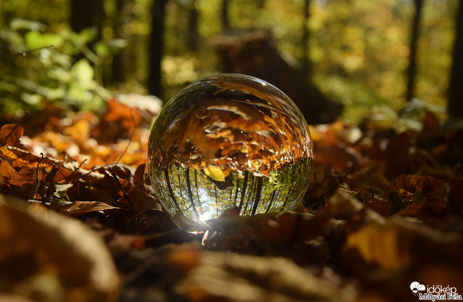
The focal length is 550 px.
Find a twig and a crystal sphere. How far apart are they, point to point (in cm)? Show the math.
Twig: at (37, 176), depth ≈ 27.2 cm
Crystal sphere: at (230, 149), depth ≈ 26.7 cm
Gap across the image ≈ 9.7 cm
Depth gap = 27.2 − 26.7 = 0.5 cm
Total distance = √(gap across the image² + depth gap²) = √(9.7² + 0.5²) = 9.7 cm
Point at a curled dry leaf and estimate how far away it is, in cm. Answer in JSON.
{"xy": [86, 207], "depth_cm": 26.0}
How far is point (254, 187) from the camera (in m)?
0.268
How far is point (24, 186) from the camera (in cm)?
27.3
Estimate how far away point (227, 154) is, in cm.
26.8
